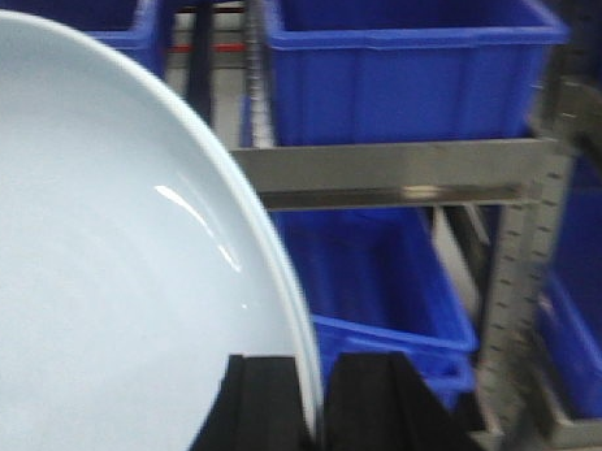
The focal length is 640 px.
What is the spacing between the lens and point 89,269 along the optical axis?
156 millimetres

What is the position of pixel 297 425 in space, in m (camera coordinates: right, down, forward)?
(-0.001, 0.029, 0.095)

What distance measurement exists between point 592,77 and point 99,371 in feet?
3.788

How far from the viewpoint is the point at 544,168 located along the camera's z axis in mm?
999

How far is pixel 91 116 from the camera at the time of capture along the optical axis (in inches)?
5.77

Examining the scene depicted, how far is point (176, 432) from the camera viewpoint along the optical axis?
148mm

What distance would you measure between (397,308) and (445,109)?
0.704 m

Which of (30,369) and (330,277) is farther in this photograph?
(330,277)

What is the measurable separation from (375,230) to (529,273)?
1.836 feet

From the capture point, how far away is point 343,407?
0.098m

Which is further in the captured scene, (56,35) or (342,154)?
(342,154)

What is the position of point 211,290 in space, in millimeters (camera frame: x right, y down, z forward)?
(-20, 15, 144)

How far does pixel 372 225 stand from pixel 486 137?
746mm

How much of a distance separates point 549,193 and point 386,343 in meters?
0.372

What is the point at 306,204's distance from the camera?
0.946m

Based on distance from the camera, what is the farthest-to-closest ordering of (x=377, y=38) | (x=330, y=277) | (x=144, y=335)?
1. (x=330, y=277)
2. (x=377, y=38)
3. (x=144, y=335)

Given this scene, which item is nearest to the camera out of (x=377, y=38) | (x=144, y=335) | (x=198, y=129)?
(x=198, y=129)

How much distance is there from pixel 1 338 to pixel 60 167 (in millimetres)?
48

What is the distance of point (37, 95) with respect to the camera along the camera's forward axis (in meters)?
0.151

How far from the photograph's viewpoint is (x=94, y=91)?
0.147 meters

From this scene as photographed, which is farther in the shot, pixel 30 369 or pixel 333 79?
pixel 333 79

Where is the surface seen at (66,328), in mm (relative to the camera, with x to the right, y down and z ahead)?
(-57, 25, 159)

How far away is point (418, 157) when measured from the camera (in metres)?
0.790
